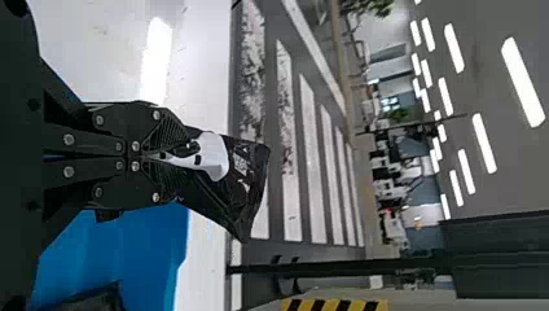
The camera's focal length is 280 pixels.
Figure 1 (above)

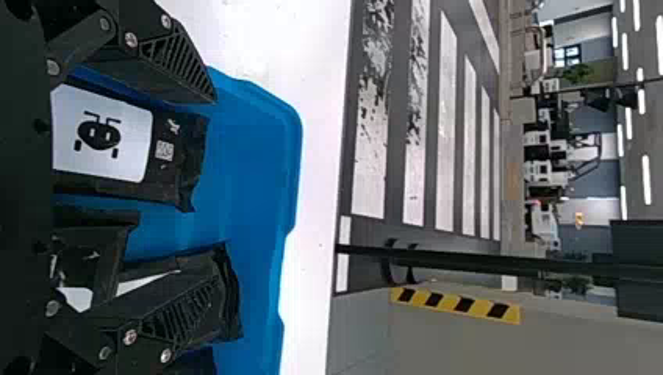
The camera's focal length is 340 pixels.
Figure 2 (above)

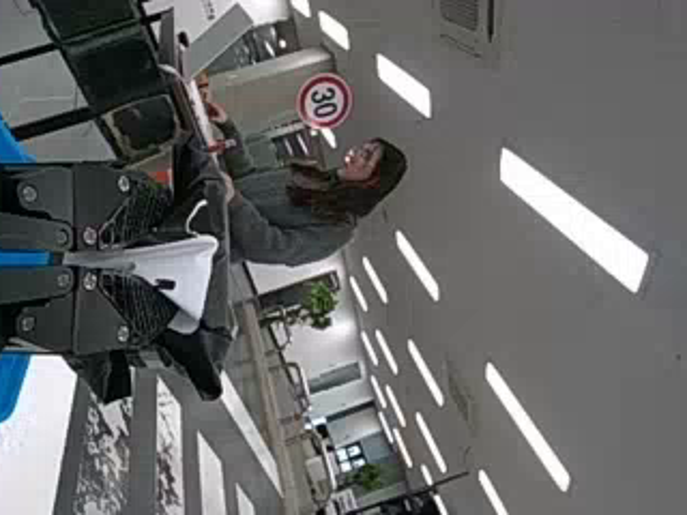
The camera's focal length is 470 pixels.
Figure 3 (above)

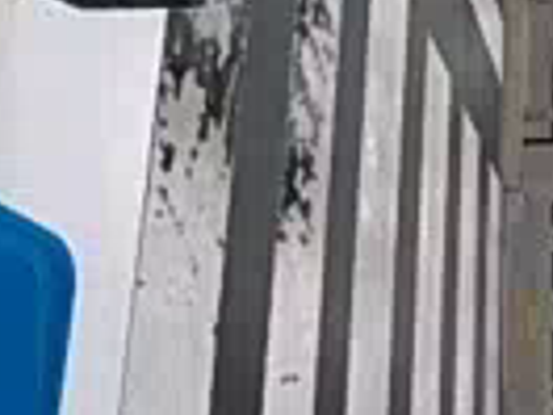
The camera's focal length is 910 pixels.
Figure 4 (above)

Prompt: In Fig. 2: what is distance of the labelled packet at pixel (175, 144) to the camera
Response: 0.9 ft

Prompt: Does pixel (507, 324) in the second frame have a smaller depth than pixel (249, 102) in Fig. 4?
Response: yes

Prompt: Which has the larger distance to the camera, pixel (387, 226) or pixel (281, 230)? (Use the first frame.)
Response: pixel (387, 226)

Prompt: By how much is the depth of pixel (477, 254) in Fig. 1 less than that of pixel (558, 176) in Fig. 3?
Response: 5.1 ft

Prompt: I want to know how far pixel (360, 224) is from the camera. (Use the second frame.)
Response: 6.8 ft

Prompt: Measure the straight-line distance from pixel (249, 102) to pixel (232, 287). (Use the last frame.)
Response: 1.8 ft

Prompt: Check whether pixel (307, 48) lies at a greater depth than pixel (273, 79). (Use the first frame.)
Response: yes

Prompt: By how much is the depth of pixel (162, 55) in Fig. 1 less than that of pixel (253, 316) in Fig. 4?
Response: 7.6 ft

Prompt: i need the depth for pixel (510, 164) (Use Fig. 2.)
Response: 20.2 ft

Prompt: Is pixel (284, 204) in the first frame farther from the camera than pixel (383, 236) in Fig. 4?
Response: no

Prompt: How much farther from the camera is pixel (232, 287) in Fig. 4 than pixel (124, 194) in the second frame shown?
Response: 7.8 ft

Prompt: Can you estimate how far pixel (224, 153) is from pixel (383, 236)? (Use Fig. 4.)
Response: 4.8 ft

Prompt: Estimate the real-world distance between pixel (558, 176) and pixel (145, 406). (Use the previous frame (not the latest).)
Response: 9.1 ft

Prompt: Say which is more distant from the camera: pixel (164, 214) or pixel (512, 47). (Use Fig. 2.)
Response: pixel (512, 47)

